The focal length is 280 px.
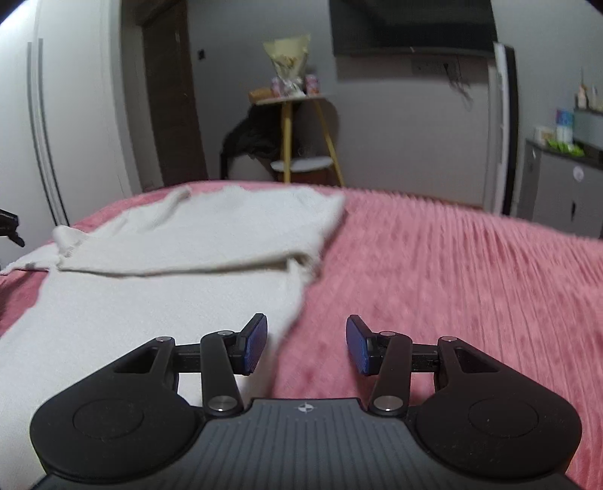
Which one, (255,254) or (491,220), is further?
(491,220)

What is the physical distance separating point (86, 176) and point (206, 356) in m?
1.505

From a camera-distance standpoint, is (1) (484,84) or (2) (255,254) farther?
(1) (484,84)

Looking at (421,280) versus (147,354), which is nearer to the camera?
(147,354)

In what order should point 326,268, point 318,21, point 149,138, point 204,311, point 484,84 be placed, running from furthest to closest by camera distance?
1. point 149,138
2. point 318,21
3. point 484,84
4. point 326,268
5. point 204,311

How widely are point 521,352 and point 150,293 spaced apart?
270 mm

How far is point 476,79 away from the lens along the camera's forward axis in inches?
42.91

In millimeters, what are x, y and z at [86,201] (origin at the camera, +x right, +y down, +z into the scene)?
(-1112, -265, 1078)

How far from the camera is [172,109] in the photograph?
2379 millimetres

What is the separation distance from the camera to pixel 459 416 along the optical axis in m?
0.046

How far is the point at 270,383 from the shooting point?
128mm

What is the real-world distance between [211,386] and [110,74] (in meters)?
1.662

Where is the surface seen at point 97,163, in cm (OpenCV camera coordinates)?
(-106.8, -46.3, 108.4)

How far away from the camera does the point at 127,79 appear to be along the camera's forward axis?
7.306 feet

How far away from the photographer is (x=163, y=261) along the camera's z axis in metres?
0.247

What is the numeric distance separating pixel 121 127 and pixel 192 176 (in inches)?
60.68

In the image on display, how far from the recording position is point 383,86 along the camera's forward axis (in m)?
1.412

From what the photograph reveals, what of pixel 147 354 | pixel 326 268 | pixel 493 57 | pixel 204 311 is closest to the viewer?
pixel 147 354

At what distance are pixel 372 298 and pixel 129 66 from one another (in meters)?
3.595

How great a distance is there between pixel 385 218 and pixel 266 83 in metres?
1.955

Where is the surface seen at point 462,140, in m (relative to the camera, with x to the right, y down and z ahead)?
(0.896, -0.643, 1.322)

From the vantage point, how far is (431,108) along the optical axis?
1.332 meters

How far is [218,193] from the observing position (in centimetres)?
42.0
